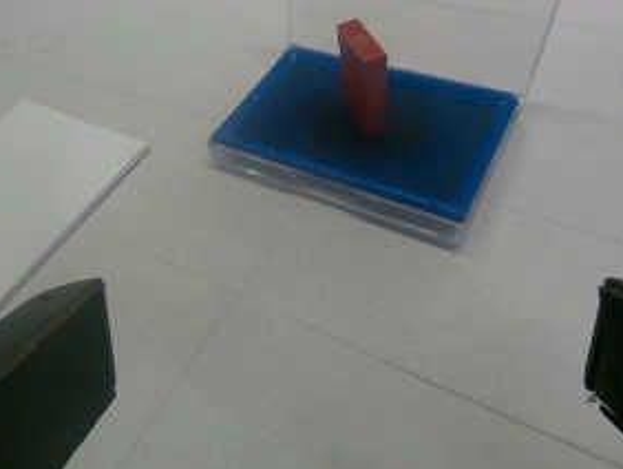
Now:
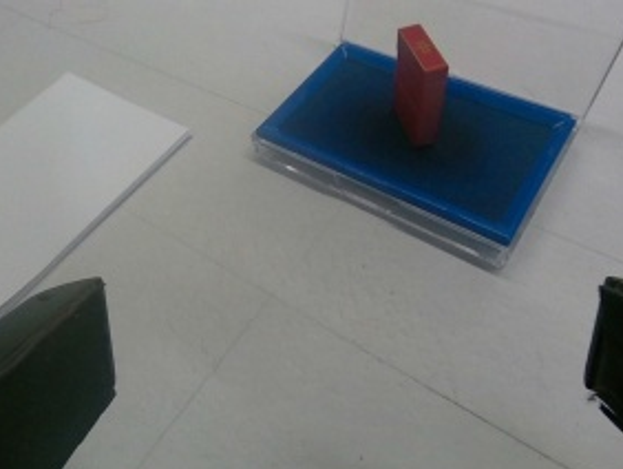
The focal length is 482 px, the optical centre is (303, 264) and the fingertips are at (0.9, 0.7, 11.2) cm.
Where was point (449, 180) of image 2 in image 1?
[402, 166]
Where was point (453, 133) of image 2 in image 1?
[402, 121]
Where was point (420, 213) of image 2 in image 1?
[378, 201]
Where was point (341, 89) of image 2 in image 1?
[291, 91]
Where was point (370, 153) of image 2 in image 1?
[323, 148]
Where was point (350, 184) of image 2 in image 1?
[307, 180]
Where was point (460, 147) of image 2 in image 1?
[410, 133]
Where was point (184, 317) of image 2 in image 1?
[152, 324]
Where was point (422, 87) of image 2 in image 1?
[364, 78]
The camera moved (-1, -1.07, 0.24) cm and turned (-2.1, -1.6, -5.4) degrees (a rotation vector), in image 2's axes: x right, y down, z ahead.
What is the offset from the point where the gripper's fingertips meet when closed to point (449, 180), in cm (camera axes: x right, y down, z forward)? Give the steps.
Match in image 1: (402, 166)
Lens distortion: small
Corrected for the turn = (402, 166) rotated by (2.1, 1.6, 5.4) degrees = (427, 157)
Parallax in y = 157 - 180 = -23 px
Pixels from centre = 157 - 264 = -107 px
Depth = (focal length · move down - pixels from centre · move ahead) / parallax = (482 · (-1.07) - (-107) · 0.24) / (-23) = (-515.74 - (-25.68)) / (-23) = -490.06 / (-23) = 21.3 cm
Right of the camera = (x - centre x) · depth / focal length = (449 - 303) · 21.3 / 482 = 6.5 cm
Down from the camera = (y - centre y) · depth / focal length = (180 - 264) · 21.3 / 482 = -3.7 cm
Offset = (right, down, depth) - fingertips = (6.5, -3.7, 21.3) - (0.9, 0.7, 11.2) = (5.6, -4.4, 10.1) cm
Is that point where the fingertips would close? no
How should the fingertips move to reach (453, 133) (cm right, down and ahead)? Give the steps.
Match in image 1: (402, 121)
Lens distortion: small
Corrected for the turn = (402, 121) rotated by (2.1, 1.6, 5.4) degrees = (431, 111)
Parallax in x = 431 - 453 = -22 px
Pixels from centre = 431 - 303 = 128 px
Depth = (focal length · move right - pixels from centre · move ahead) / parallax = (482 · (-1) - 128 · 0.24) / (-22) = (-482 - 30.72) / (-22) = -512.72 / (-22) = 23.3 cm
Right of the camera = (x - centre x) · depth / focal length = (453 - 303) · 23.3 / 482 = 7.3 cm
Down from the camera = (y - centre y) · depth / focal length = (133 - 264) · 23.3 / 482 = -6.3 cm
Offset = (right, down, depth) - fingertips = (7.3, -6.3, 23.3) - (0.9, 0.7, 11.2) = (6.4, -7.0, 12.1) cm
Is that point where the fingertips would close? no
